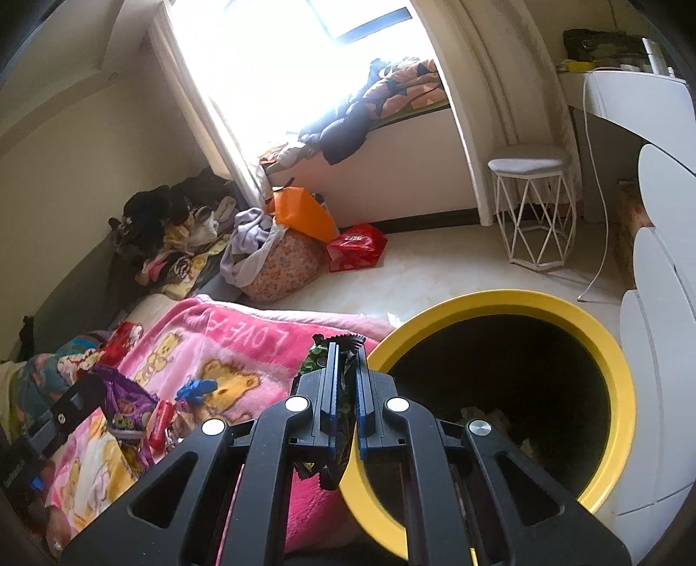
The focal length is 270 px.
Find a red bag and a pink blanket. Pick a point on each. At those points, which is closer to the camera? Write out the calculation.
Red bag: at (359, 248), depth ≈ 147.3 cm
Pink blanket: at (252, 350), depth ≈ 41.1 cm
Compare the depths: 41.1 < 147.3
Answer: pink blanket
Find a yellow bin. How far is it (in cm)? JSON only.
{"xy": [527, 354], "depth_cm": 24.5}
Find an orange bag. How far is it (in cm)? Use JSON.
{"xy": [298, 211], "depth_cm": 146.9}
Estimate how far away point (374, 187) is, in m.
1.478
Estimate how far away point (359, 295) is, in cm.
130.7
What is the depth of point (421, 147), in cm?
117.6
